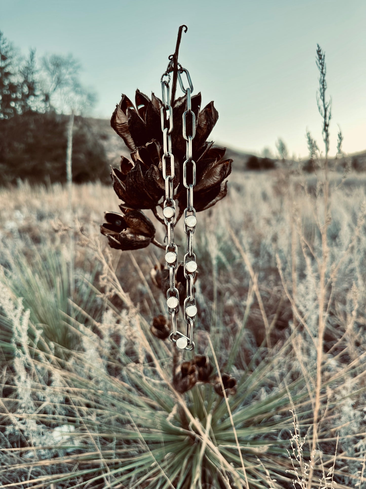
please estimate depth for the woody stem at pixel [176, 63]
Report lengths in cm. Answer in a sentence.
Judging by eye, the woody stem at pixel [176, 63] is 27.4 cm from the camera.

